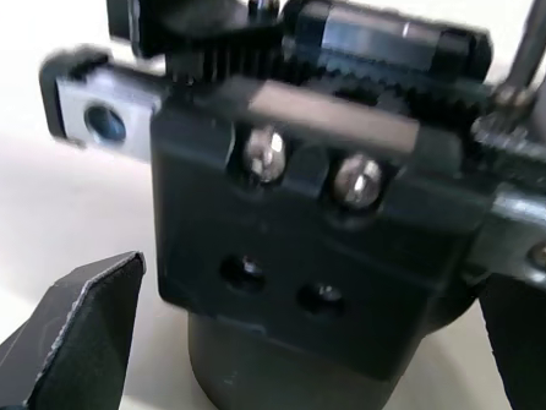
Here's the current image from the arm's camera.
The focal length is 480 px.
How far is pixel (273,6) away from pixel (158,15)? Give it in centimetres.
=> about 2 cm
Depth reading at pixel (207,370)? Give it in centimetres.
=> about 9 cm
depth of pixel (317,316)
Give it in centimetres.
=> about 6 cm
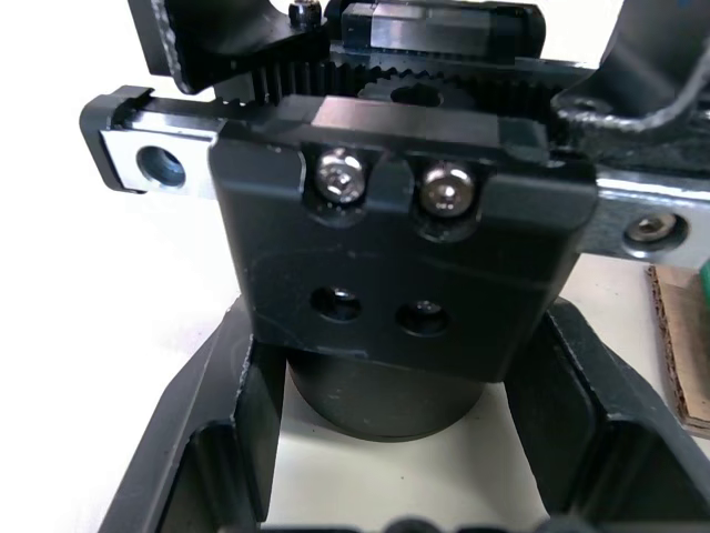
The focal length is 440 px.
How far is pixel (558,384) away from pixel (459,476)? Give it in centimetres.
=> about 3 cm
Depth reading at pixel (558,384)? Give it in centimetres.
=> about 7 cm
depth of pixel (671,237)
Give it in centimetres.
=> about 5 cm
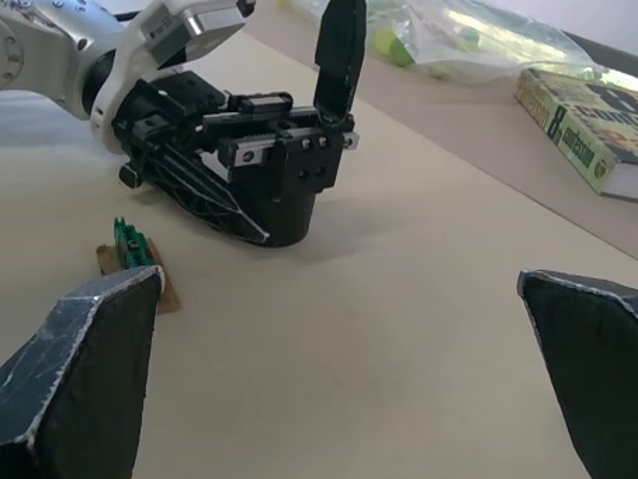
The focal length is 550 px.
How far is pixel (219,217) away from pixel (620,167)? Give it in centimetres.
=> about 33 cm
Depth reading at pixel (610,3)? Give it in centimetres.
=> about 87 cm
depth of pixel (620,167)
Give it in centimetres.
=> about 43 cm
